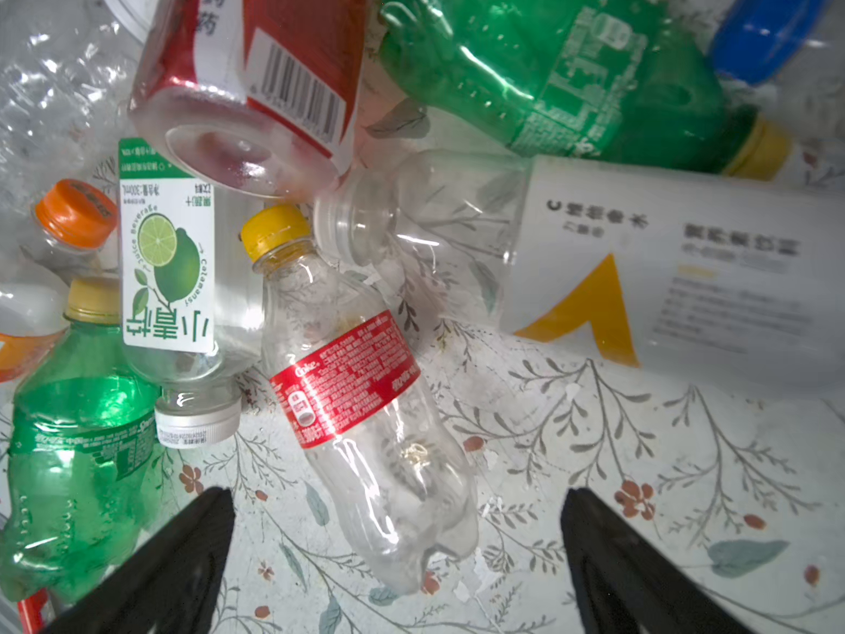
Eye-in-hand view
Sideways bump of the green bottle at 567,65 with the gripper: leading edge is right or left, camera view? right
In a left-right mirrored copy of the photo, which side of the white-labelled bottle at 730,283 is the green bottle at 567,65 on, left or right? right
